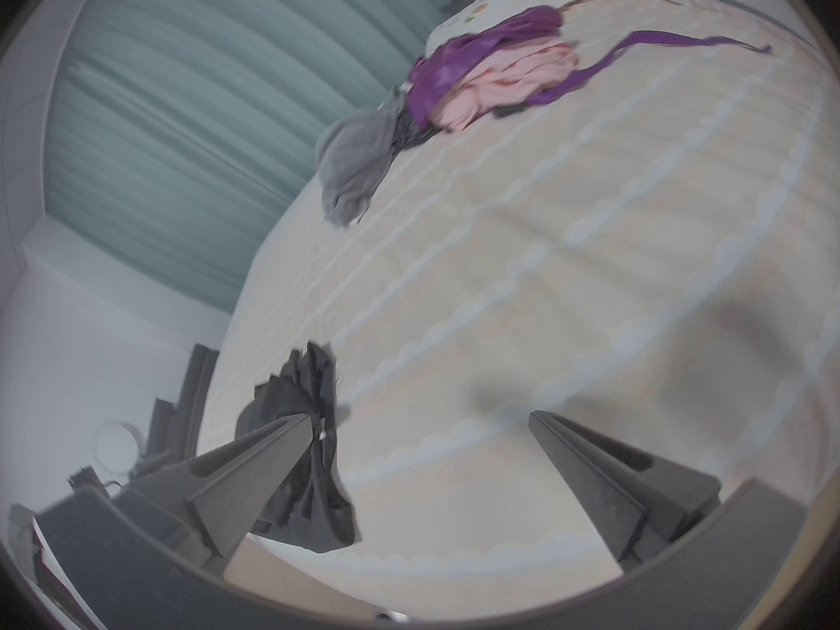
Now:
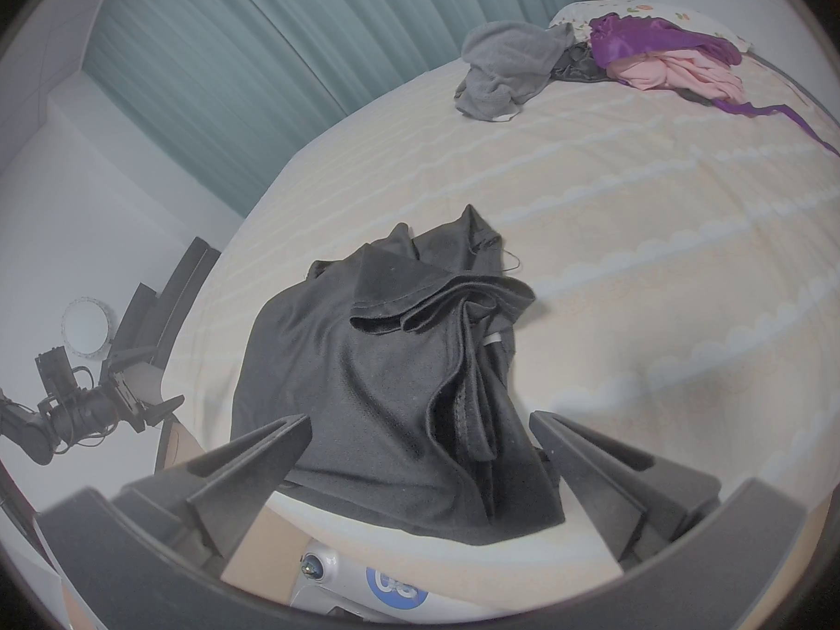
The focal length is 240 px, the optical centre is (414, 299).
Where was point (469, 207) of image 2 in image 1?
[310, 343]
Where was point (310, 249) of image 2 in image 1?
[261, 366]
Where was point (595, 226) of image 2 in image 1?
[377, 338]
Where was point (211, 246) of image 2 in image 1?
[210, 348]
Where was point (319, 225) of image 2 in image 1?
[264, 343]
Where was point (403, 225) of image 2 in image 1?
[294, 351]
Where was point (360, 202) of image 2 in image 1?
[282, 322]
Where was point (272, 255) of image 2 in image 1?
[244, 370]
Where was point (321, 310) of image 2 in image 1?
[260, 423]
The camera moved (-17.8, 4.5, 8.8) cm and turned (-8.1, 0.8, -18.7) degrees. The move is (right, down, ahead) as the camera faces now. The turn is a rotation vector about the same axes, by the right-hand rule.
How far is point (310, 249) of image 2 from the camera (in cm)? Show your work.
In image 1: (261, 366)
Lens distortion: too large to triangulate
Depth ≈ 35.1 cm
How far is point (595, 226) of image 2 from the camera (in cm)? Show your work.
In image 1: (377, 338)
Lens distortion: too large to triangulate
Depth ≈ 14.8 cm
